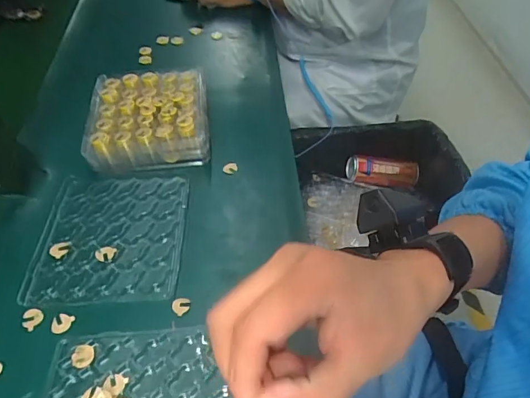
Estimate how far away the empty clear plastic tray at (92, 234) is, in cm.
45.8
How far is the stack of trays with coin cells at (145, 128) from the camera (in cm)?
55.6
